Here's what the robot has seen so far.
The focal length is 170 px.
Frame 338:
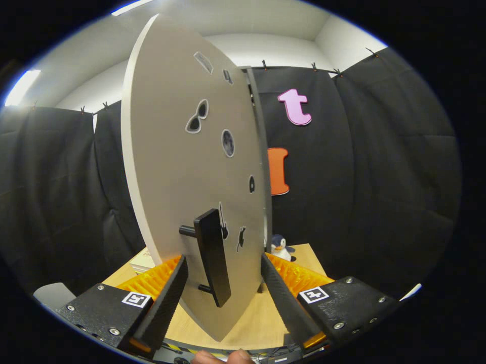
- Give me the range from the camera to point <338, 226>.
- That's 0.869 m.
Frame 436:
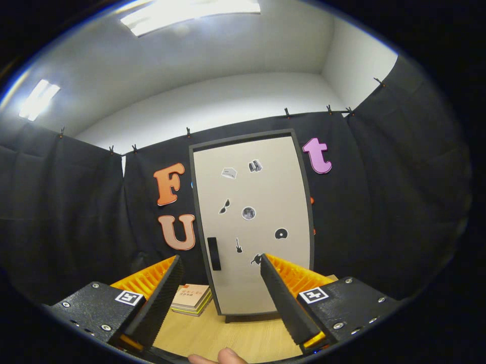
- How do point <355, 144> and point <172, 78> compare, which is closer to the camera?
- Point <355, 144> is closer to the camera.
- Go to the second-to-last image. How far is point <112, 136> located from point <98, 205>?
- Looks like 0.528 m.
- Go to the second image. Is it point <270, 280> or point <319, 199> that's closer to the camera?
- The nearer one is point <270, 280>.
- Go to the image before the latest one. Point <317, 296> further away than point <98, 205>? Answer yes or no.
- No.
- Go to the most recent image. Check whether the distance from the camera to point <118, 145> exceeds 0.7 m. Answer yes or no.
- Yes.
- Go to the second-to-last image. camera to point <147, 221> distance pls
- Estimated at 0.112 m.
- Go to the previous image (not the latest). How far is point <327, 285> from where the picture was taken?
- Depth: 0.072 m.
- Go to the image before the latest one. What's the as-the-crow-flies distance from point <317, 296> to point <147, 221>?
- Roughly 0.134 m.
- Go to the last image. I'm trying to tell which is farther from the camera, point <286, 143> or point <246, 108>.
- Point <246, 108> is the more distant one.
